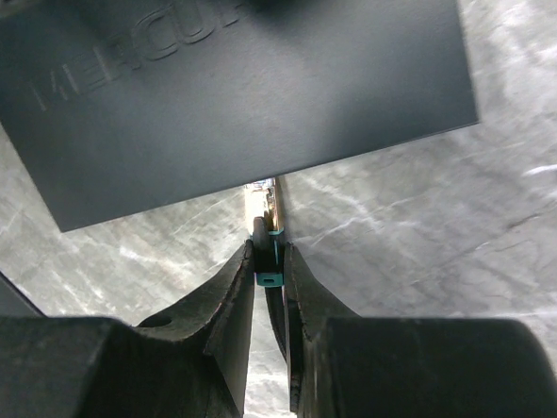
Input: i need the depth for the spot at 226,198
Use centimetres. Return JSON.
Output: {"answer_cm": 15.3}
Input: i need the depth for the spot at 383,79
Use centimetres. Return JSON.
Output: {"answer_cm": 9.2}
Input: i need the depth for the spot at 319,25
Use centimetres. Return JSON.
Output: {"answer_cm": 9.2}
Input: i need the depth for the spot at 540,71
Use centimetres. Return JSON.
Output: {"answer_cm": 10.3}
Input: i need the depth for the spot at 386,54
Use centimetres. Return JSON.
Output: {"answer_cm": 9.0}
Input: i need the depth for the spot at 329,170
Use centimetres. Return JSON.
Output: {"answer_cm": 13.4}
